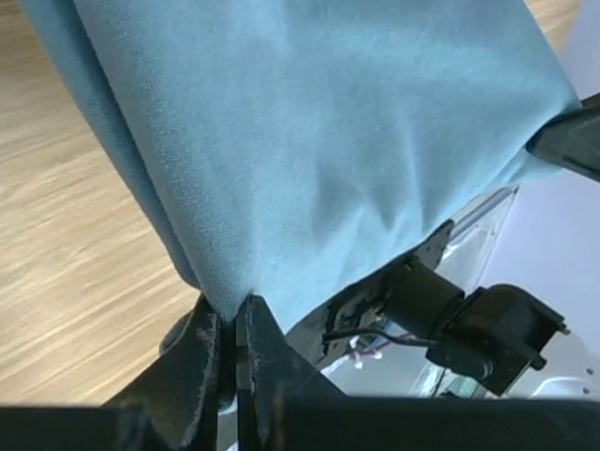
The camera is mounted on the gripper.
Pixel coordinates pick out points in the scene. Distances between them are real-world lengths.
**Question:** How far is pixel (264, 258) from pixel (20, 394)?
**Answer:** It's about 0.194 meters.

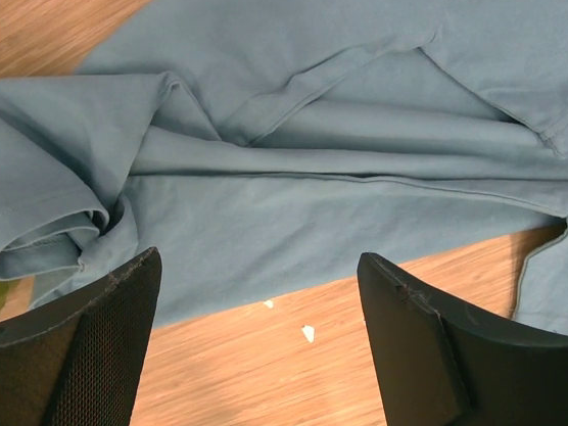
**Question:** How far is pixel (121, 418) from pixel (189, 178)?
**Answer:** It's about 0.199 meters.

